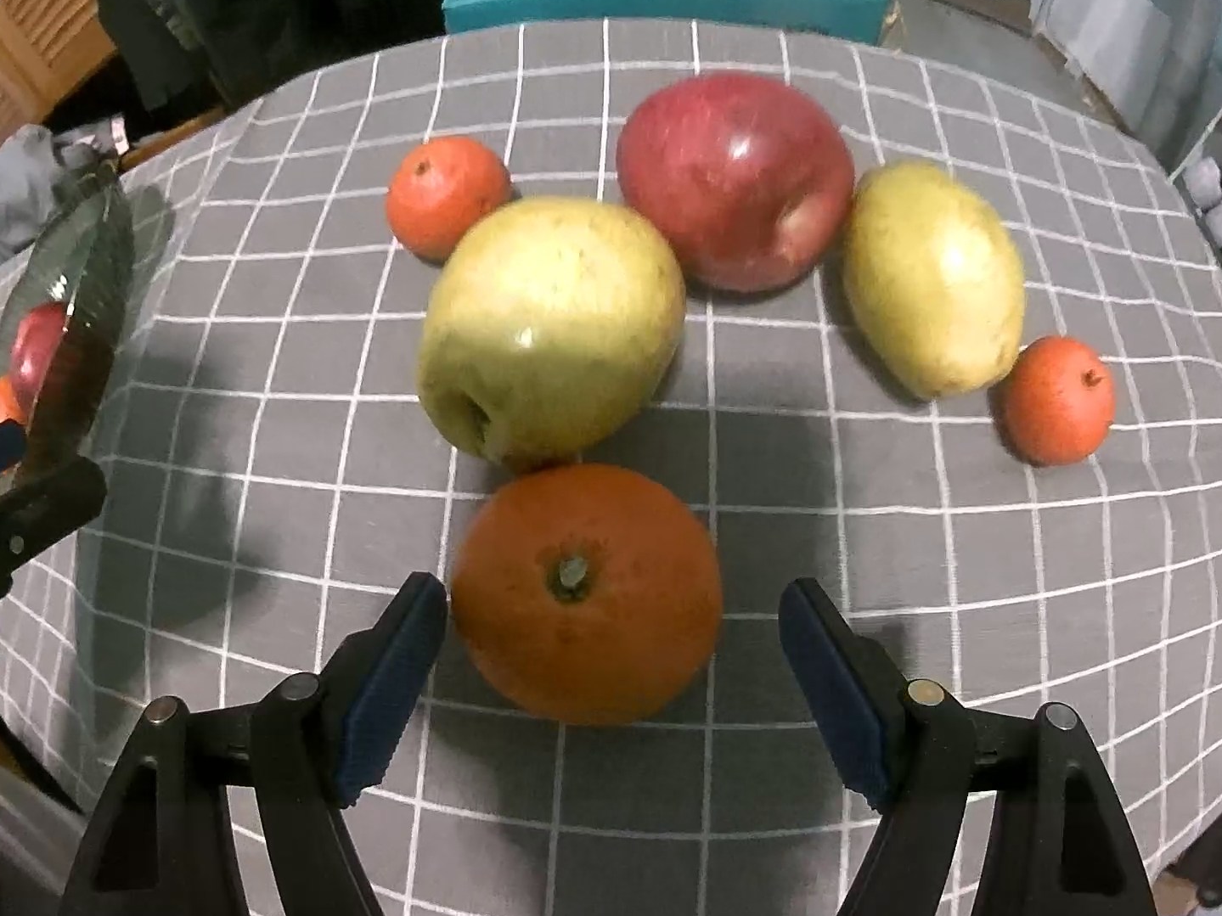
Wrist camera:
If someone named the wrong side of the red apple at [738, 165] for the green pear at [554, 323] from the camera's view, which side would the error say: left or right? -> Right.
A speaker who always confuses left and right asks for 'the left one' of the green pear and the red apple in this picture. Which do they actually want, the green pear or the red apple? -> The red apple.
